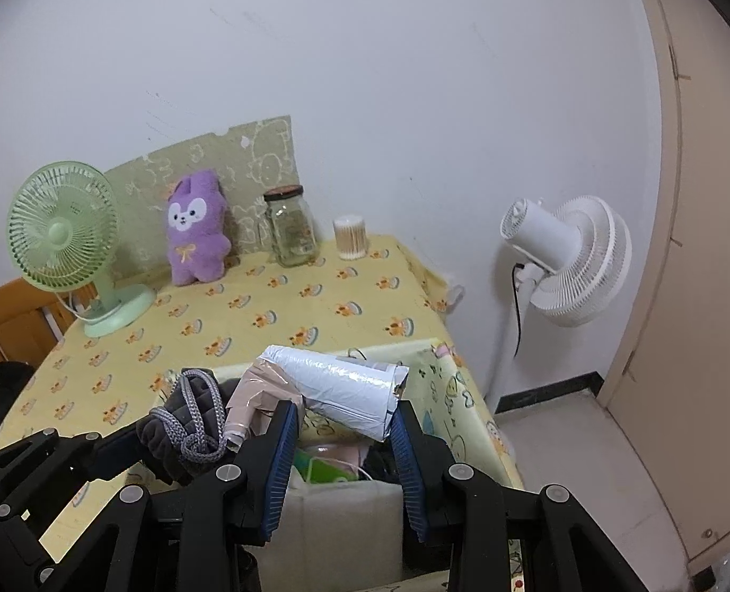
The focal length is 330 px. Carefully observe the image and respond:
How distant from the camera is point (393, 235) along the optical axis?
2.317 feet

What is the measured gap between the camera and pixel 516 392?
3.432ft

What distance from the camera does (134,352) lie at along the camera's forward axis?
39.3cm

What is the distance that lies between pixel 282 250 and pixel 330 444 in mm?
413

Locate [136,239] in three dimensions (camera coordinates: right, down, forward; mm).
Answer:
(-522, -146, 615)

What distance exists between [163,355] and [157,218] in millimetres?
385

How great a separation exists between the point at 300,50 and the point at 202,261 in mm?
459

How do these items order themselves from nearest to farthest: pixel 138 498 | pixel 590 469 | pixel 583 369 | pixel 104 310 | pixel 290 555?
1. pixel 138 498
2. pixel 290 555
3. pixel 104 310
4. pixel 590 469
5. pixel 583 369

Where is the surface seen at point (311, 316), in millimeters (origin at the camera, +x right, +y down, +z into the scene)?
(-71, 28, 431)

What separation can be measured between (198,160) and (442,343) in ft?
2.020

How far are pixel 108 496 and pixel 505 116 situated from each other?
902 mm

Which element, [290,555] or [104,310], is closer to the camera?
[290,555]

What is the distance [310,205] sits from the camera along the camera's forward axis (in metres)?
0.653

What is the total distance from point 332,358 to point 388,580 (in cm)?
13.4

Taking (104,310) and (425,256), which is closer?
(104,310)

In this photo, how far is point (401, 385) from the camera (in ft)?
0.374

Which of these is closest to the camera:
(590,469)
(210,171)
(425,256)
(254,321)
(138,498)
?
(138,498)

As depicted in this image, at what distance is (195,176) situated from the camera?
0.560 metres

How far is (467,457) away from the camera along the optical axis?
14.7 cm

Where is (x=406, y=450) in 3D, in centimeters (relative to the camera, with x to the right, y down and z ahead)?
(1.3, 4.6, 9.0)

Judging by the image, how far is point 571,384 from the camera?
3.559ft

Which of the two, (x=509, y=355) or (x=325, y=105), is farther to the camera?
(x=509, y=355)

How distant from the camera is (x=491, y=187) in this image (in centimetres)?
67.9
